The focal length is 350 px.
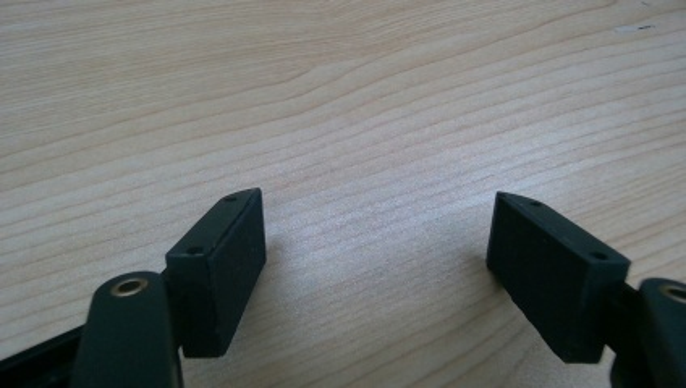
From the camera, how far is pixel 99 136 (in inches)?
5.17

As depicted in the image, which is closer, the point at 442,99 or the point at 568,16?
the point at 442,99

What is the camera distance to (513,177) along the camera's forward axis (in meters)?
0.124

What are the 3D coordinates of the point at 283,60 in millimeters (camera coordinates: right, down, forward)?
(-26, -58, 151)

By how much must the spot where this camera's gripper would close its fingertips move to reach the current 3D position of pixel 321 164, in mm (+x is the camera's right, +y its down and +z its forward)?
(-18, -18, 13)

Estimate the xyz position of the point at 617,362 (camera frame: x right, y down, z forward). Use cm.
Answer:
(5.0, 3.1, 6.3)

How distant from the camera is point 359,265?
10.9cm

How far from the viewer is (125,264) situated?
0.109m

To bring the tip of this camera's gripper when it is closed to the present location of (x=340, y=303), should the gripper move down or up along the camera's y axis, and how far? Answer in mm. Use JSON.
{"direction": "down", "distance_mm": 25}

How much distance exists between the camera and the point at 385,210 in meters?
0.118

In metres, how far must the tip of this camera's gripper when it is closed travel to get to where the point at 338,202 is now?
0.013

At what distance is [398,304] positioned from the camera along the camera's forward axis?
0.339 ft

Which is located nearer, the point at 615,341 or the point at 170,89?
the point at 615,341

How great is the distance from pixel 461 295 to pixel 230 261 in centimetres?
6.9

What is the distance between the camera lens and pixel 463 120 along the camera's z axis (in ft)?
0.448

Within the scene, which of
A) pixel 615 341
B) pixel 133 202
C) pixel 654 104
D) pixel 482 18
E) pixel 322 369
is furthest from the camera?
pixel 482 18

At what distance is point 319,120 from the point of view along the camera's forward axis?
0.446 ft

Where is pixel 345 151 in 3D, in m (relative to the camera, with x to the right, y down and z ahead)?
(0.001, -0.016, 0.129)

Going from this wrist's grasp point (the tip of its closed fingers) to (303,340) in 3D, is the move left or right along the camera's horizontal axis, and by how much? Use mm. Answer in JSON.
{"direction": "left", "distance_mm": 21}

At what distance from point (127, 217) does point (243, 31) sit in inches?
3.82

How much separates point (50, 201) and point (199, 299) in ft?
0.307

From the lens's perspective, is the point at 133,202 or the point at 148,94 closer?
the point at 133,202

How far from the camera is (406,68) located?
150 mm

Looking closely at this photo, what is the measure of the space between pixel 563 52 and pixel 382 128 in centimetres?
9.4

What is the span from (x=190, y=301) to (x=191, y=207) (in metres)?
0.061

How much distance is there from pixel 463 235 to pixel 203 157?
0.095 metres

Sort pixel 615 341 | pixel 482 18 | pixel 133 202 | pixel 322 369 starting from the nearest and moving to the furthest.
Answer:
1. pixel 615 341
2. pixel 322 369
3. pixel 133 202
4. pixel 482 18
